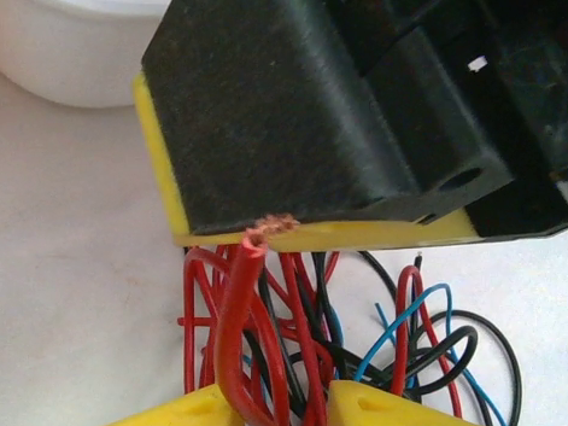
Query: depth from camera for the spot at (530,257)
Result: 0.294 metres
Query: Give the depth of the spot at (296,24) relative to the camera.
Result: 0.067 metres
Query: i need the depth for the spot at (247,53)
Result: 0.071 metres
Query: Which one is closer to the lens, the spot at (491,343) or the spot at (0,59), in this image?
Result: The spot at (0,59)
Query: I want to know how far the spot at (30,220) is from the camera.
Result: 0.172 metres
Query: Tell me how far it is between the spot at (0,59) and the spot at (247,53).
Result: 0.153 metres
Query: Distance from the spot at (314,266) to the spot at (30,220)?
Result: 0.115 metres
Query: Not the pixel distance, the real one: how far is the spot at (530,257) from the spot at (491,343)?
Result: 0.079 metres
